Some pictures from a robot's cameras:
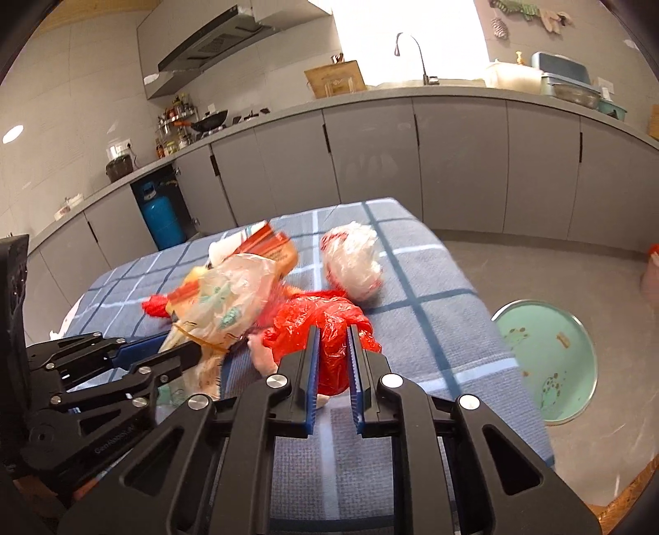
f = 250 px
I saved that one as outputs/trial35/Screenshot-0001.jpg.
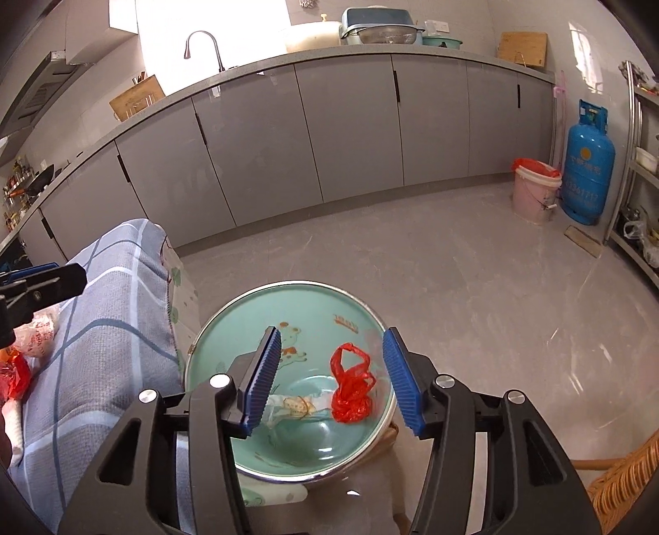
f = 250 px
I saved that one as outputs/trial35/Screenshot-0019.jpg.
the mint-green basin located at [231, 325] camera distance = 29.1cm
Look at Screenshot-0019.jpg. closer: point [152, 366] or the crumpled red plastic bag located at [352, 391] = point [152, 366]
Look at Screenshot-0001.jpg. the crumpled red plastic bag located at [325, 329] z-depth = 12.6cm
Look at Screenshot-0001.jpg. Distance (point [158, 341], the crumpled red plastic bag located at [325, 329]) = 12.5cm
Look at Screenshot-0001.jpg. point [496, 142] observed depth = 82.1cm
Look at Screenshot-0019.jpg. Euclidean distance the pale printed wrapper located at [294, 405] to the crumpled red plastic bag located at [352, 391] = 8.8cm
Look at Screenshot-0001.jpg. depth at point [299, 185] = 134.3cm
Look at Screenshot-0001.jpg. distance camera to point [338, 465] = 14.2cm
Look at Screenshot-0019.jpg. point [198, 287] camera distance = 99.3cm
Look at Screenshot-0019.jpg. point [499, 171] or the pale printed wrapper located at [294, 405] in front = the pale printed wrapper located at [294, 405]
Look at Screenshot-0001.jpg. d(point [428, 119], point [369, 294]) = 99.6cm
